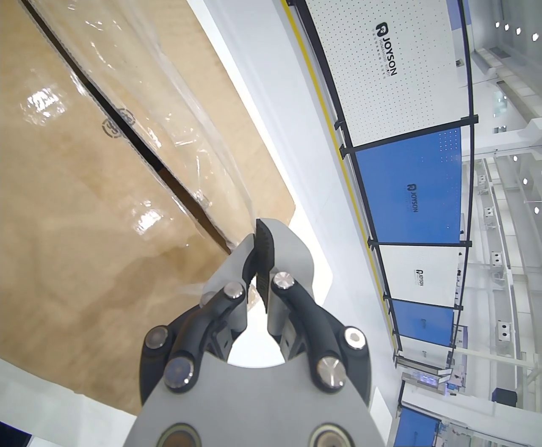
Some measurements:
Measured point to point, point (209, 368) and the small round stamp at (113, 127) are 0.12 m apart.
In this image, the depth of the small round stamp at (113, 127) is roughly 0.10 m.
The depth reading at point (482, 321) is 3.64 m.
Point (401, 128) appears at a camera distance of 1.87 m.
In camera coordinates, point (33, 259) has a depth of 0.09 m.
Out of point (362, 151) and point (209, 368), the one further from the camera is point (362, 151).
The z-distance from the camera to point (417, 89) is 1.60 m.
